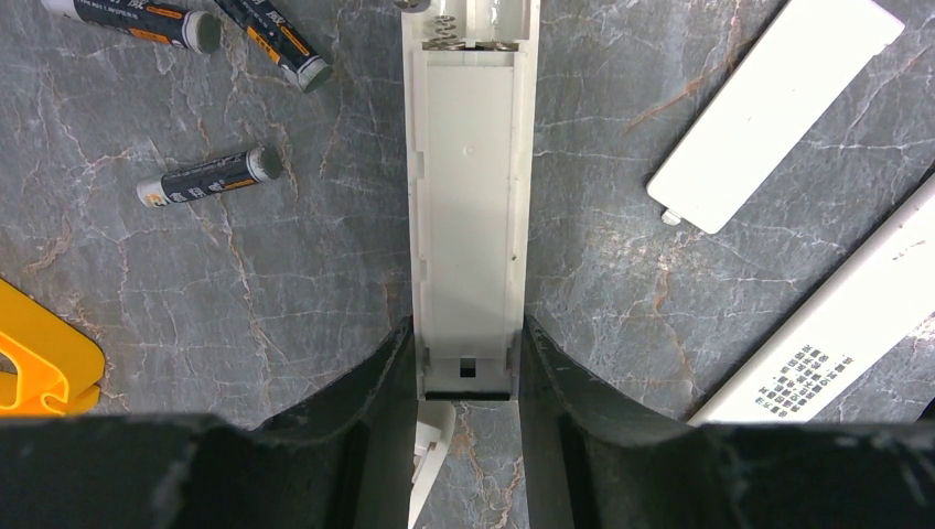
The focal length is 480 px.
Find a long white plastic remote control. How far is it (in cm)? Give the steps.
Pixel: (468, 198)
Endpoints: (409, 200), (529, 200)
Apparent size = 529 - 409 = 120 px
Physical size ≈ 2.8 cm
Depth = focal length × physical size / apparent size = 480 × 2.8 / 120 = 11.2 cm
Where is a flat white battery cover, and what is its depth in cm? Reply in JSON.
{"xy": [771, 109], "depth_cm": 11.6}
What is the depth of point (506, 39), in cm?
10.1
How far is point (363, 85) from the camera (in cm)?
12.8
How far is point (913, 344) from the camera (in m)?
0.139
